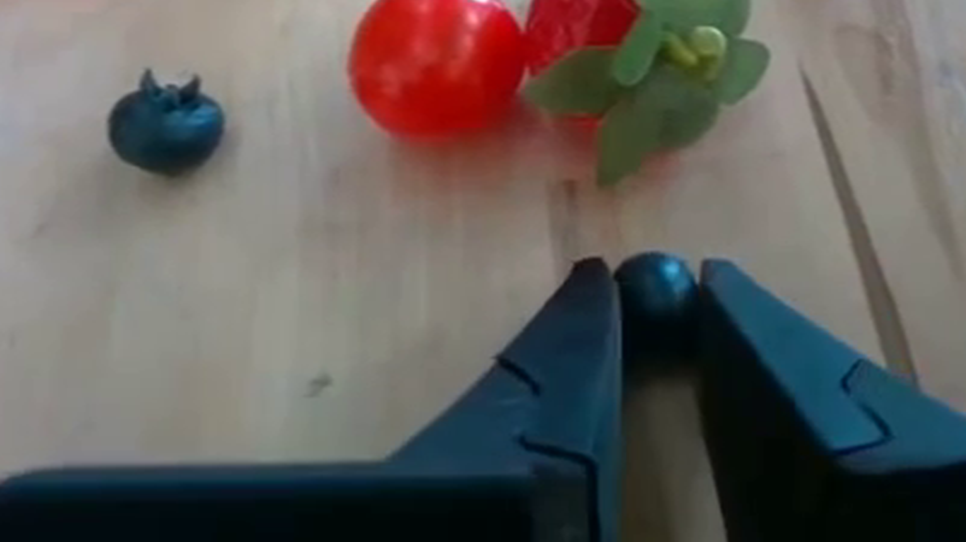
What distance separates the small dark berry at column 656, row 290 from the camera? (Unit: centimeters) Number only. 10.4
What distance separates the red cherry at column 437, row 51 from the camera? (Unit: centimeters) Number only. 11.1
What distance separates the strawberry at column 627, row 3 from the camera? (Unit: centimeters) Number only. 10.2
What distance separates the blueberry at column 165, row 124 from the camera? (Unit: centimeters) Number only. 11.5
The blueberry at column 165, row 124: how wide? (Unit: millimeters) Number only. 14
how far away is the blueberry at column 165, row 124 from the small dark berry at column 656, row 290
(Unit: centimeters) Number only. 7.6
